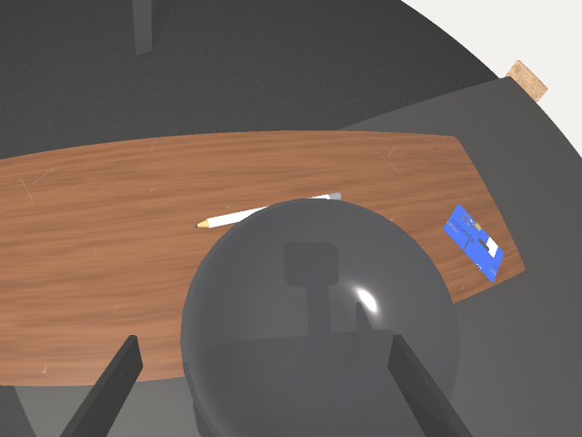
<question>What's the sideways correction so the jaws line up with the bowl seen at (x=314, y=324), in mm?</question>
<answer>Right 36 millimeters.</answer>
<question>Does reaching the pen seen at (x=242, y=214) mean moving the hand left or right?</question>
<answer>Left.</answer>
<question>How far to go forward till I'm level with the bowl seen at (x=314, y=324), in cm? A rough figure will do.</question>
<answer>10 centimeters.</answer>
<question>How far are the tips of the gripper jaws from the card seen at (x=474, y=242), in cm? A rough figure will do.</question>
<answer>30 centimeters.</answer>
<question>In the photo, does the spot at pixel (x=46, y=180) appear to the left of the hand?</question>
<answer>Yep.</answer>
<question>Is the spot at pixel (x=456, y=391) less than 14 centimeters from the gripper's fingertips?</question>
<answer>Nope.</answer>
